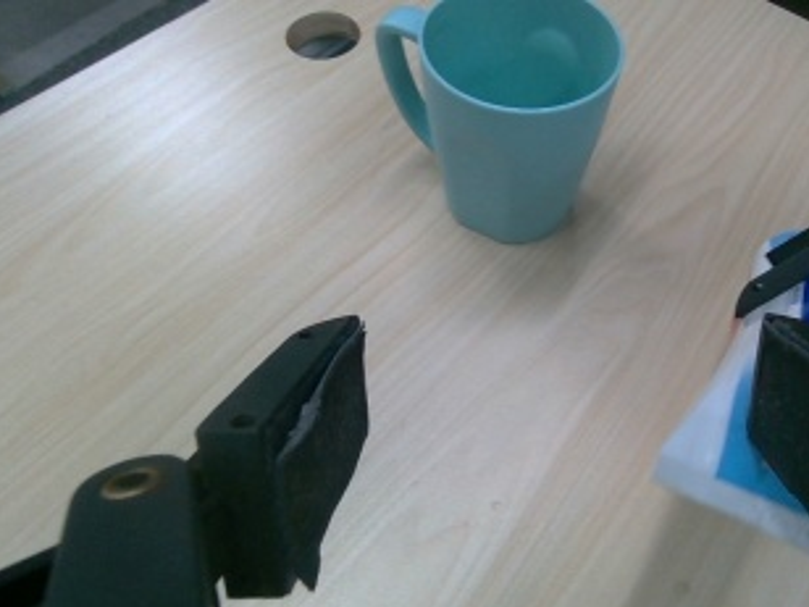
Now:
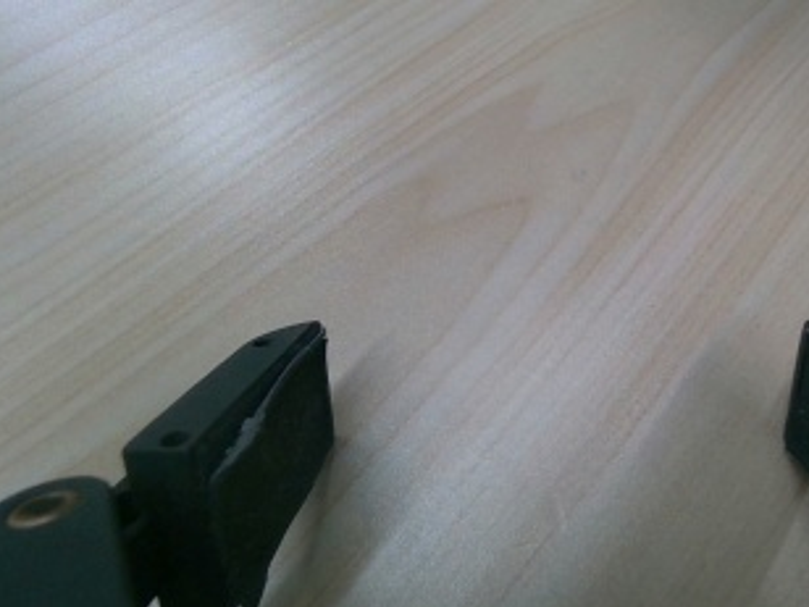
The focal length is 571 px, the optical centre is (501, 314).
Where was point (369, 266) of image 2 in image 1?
[387, 569]
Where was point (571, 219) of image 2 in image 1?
[490, 533]
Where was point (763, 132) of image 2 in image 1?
[595, 466]
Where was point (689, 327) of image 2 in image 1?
[546, 599]
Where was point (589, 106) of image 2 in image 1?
[502, 450]
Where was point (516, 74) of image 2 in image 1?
[462, 426]
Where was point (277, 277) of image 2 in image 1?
[340, 578]
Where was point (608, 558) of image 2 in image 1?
out of view
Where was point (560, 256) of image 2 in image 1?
[484, 558]
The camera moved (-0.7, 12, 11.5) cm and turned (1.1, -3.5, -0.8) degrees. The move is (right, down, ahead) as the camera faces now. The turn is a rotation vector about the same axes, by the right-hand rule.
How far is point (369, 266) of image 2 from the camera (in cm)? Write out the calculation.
Same point in image 1: (387, 569)
Lens distortion: small
With the camera's turn undone = (387, 569) rotated by (-1.1, 3.5, 0.8) degrees = (418, 578)
Parallax in y = 578 - 266 = 312 px
Pixels from centre = 578 - 314 = 264 px
Depth = (focal length * move down - pixels from centre * move ahead) / parallax = (571 * 12 - 264 * 11.5) / 312 = (6852 - 3036) / 312 = 3816 / 312 = 12.2 cm
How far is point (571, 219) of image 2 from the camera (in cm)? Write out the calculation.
Same point in image 1: (490, 533)
Lens distortion: small
With the camera's turn undone = (490, 533) rotated by (-1.1, 3.5, 0.8) degrees = (522, 546)
Parallax in y = 546 - 219 = 327 px
Pixels from centre = 546 - 314 = 232 px
Depth = (focal length * move down - pixels from centre * move ahead) / parallax = (571 * 12 - 232 * 11.5) / 327 = (6852 - 2668) / 327 = 4184 / 327 = 12.8 cm
